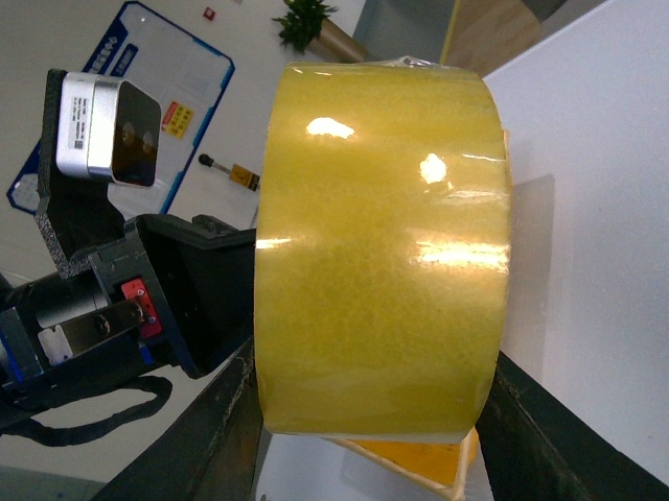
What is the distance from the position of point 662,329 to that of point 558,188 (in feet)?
0.64

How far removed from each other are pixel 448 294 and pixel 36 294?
148 millimetres

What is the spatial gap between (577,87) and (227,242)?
1.743ft

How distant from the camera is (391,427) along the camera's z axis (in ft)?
0.28

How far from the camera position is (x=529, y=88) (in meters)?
0.58

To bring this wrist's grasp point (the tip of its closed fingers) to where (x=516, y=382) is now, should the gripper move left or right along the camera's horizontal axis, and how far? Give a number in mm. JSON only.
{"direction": "right", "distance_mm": 26}

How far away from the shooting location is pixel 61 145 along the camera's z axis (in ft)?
0.45

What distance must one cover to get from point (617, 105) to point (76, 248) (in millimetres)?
521

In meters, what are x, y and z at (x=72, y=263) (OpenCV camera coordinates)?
(-0.086, 0.003, 0.136)

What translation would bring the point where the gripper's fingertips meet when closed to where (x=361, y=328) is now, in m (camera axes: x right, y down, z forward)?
(-0.003, -0.009, -0.023)

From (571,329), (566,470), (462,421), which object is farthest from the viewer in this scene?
(571,329)

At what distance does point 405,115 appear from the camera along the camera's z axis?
0.08 metres

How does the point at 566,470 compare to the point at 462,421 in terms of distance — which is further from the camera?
the point at 462,421

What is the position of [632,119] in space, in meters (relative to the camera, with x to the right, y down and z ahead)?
(0.305, -0.139, 0.421)

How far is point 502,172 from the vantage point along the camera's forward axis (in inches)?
3.08

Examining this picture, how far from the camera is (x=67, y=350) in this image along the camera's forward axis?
0.423 feet

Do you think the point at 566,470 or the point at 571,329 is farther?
the point at 571,329

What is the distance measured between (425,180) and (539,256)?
42.3 cm

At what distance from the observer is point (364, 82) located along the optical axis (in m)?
0.09

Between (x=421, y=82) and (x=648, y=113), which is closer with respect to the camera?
(x=421, y=82)

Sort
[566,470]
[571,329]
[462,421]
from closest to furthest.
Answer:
[566,470]
[462,421]
[571,329]

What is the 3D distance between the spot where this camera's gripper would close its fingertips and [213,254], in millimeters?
71

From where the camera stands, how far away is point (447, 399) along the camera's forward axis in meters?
0.08

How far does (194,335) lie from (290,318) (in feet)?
0.24

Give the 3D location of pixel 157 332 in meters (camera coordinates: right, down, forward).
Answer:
(-0.058, 0.025, 0.136)

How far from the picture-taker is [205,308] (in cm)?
14.7

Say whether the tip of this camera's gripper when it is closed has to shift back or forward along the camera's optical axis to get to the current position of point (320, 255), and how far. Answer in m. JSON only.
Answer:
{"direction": "back", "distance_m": 0.023}
